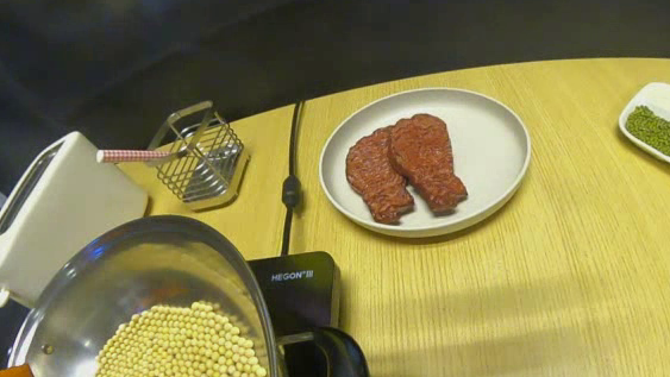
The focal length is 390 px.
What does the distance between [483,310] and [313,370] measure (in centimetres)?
13.8

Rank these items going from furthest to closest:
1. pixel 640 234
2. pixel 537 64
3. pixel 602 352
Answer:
pixel 537 64 > pixel 640 234 > pixel 602 352

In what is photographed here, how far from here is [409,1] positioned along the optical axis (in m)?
0.436

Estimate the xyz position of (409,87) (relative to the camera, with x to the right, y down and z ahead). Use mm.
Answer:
(99, -159, 498)

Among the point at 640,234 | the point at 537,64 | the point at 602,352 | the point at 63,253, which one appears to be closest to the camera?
the point at 602,352

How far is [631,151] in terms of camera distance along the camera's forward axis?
300 mm

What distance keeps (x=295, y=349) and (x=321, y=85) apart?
449 millimetres

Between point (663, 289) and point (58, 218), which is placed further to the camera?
point (58, 218)

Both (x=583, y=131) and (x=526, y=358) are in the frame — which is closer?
(x=526, y=358)

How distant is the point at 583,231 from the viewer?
26.3 centimetres

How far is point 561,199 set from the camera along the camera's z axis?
0.293 m

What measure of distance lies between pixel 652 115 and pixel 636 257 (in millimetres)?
206

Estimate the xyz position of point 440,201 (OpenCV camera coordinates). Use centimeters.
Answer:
(8.7, 1.1, 30.7)

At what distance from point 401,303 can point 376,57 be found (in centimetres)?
38.4

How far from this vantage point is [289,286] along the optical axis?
9.89 inches

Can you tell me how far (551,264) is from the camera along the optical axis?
0.254 metres

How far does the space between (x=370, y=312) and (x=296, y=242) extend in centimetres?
11.3

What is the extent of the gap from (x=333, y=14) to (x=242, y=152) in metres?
0.238

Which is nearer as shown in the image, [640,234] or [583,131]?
[640,234]

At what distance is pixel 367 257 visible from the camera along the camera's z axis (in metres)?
0.319

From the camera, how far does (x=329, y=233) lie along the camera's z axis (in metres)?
0.353

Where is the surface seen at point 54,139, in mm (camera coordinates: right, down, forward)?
(-514, -128, 562)

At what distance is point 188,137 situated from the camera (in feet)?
1.558
